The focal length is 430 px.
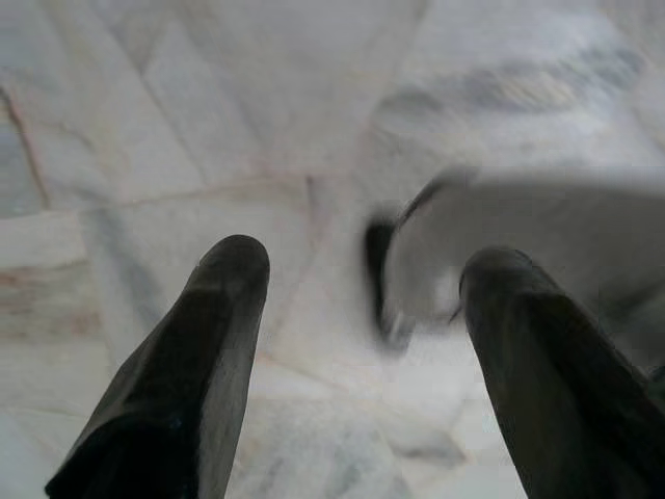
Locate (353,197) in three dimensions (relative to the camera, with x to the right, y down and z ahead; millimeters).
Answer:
(28, -76, 627)

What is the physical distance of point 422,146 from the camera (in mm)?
622

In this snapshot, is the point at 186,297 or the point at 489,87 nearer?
the point at 186,297

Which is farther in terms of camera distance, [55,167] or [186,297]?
[55,167]

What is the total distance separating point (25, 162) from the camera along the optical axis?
0.628 metres

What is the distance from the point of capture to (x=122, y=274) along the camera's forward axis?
0.644 meters

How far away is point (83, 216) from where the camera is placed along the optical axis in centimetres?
63.5

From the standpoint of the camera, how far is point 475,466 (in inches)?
26.37

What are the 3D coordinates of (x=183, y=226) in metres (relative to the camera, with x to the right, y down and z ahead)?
(-0.227, -0.033, 0.634)

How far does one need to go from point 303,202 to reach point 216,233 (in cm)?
13.9

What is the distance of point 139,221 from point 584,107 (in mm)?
684

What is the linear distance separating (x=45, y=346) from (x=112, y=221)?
0.744ft

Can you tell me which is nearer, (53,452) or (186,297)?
(186,297)

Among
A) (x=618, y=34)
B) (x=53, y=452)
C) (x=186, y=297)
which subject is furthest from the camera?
(x=53, y=452)

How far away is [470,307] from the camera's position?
10.1 cm

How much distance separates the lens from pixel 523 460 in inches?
2.88

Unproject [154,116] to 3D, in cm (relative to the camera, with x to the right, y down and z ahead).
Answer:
(-26.6, -19.3, 62.0)

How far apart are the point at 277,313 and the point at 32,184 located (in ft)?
1.361

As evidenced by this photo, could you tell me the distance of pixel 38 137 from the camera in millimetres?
624

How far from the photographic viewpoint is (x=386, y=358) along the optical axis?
647mm

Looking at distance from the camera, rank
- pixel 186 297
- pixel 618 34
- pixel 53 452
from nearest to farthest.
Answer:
pixel 186 297, pixel 618 34, pixel 53 452

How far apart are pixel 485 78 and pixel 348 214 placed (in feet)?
0.923

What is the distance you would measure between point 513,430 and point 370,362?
1.934 ft
